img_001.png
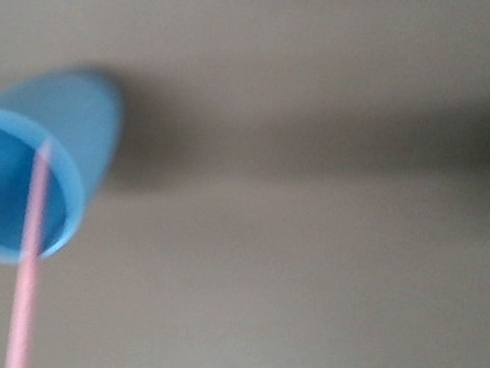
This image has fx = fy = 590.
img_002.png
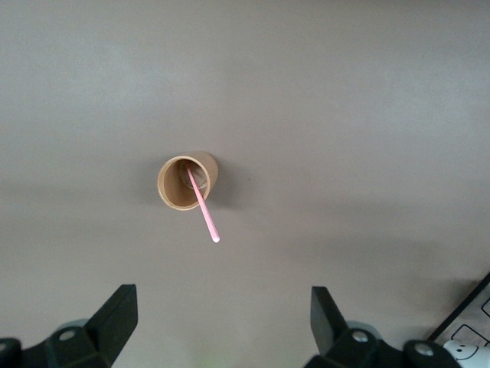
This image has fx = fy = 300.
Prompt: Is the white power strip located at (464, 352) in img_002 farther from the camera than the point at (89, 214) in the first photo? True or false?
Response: true

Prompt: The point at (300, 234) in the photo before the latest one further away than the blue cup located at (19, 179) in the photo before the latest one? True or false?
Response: true

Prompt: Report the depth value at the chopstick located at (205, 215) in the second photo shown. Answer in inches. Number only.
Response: 16.2

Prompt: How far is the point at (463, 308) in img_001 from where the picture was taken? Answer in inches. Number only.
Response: 15.3

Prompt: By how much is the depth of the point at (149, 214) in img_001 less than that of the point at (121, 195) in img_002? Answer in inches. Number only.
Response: 7.4

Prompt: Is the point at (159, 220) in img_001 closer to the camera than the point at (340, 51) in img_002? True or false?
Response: true

